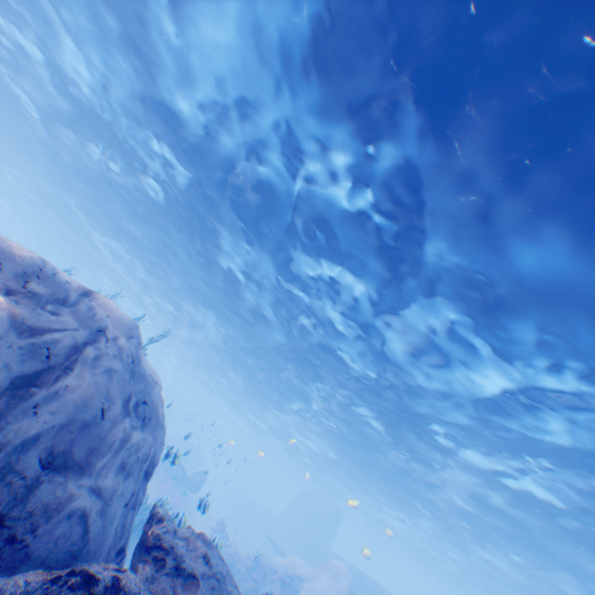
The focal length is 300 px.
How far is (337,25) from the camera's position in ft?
22.5

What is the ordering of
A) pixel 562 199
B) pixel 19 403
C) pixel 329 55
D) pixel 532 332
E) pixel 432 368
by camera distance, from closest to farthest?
pixel 19 403
pixel 562 199
pixel 329 55
pixel 532 332
pixel 432 368

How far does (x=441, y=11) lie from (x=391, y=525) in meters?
45.7

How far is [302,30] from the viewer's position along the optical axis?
7.32m

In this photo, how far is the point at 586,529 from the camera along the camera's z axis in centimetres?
1400

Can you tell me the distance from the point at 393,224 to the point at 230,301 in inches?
538

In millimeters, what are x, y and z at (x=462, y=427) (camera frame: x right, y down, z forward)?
(7961, 6256, 14352)

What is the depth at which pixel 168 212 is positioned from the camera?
1717 centimetres

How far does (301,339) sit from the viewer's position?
59.1 feet

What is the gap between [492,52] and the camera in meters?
5.74

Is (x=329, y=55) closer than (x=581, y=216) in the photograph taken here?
No

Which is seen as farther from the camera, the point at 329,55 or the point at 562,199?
the point at 329,55

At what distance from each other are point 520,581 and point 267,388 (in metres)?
25.1

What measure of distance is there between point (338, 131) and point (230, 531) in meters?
32.2

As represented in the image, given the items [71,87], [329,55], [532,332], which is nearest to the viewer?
[329,55]

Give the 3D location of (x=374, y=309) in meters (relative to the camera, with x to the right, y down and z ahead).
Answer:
(3.21, 0.49, 12.47)

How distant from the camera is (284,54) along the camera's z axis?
7.93 m

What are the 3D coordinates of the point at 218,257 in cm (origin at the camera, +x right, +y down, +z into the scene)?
(-463, -230, 1734)

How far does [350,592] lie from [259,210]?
1089 inches

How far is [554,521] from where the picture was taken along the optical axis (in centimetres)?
1507

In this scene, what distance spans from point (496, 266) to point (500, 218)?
1.46 m

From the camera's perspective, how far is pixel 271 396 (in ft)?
97.4

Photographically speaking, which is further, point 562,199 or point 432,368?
point 432,368
